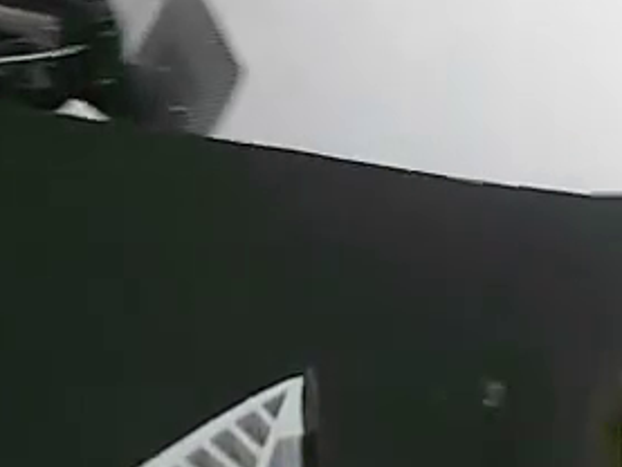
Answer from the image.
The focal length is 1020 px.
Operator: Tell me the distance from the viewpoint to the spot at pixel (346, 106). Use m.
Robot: 1.030 m
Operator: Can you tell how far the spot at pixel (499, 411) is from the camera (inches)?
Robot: 18.9 in
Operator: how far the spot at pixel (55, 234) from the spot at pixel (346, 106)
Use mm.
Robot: 627 mm
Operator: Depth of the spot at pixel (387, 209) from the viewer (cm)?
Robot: 54.4 cm
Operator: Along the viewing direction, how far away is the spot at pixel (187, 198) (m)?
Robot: 0.483 m
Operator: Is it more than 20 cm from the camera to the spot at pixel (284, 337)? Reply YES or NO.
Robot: YES
